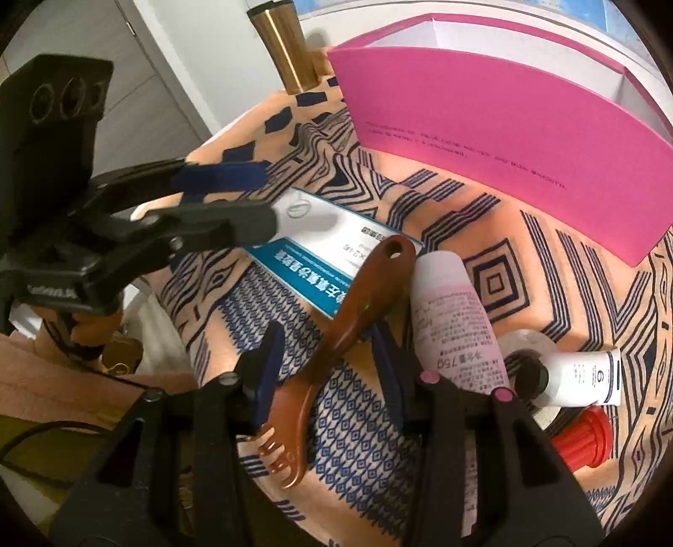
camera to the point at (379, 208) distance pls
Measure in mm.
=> That's 187 millimetres.
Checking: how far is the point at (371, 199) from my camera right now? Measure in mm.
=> Estimated at 194 millimetres.
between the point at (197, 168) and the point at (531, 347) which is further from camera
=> The point at (197, 168), it's more distant.
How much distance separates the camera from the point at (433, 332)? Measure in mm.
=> Roughly 101 millimetres from the viewpoint.
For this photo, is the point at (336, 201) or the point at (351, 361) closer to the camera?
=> The point at (351, 361) sits closer.
